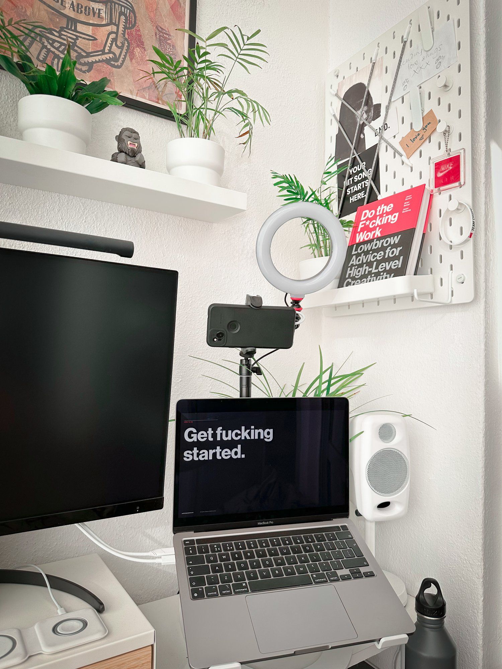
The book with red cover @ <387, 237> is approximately 5.6 inches in width.
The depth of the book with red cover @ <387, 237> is 39.2 inches.
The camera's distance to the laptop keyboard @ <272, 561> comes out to 29.6 inches.
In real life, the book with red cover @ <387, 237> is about 9.3 inches long.
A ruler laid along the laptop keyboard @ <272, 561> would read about 9.6 inches.
